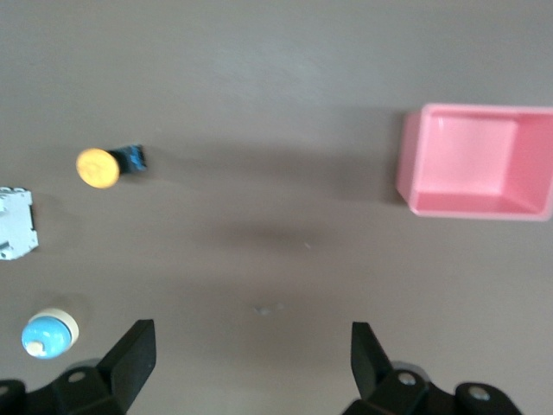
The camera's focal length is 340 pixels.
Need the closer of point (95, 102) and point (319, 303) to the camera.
point (95, 102)
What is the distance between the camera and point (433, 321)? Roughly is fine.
46 cm
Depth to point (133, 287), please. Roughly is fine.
45 cm
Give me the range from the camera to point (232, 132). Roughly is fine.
39 cm
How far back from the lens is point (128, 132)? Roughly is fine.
39 cm
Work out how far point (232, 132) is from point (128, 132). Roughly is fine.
12 cm
